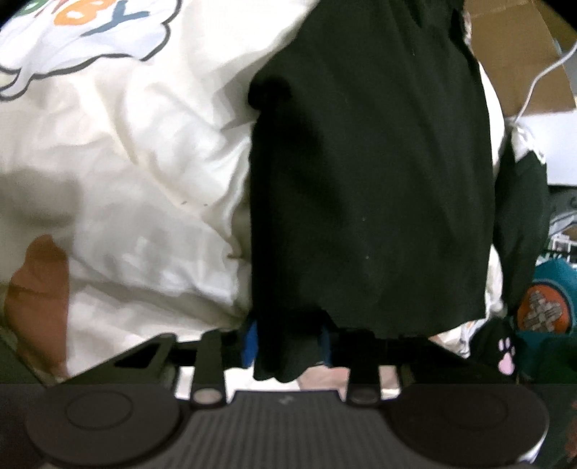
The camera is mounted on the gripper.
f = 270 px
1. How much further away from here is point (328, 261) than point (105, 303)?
37 millimeters
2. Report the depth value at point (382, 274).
191 millimeters
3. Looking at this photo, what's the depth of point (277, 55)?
144 millimeters
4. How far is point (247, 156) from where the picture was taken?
147 millimeters
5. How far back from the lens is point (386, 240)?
188 millimeters
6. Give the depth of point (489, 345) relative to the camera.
361 millimeters
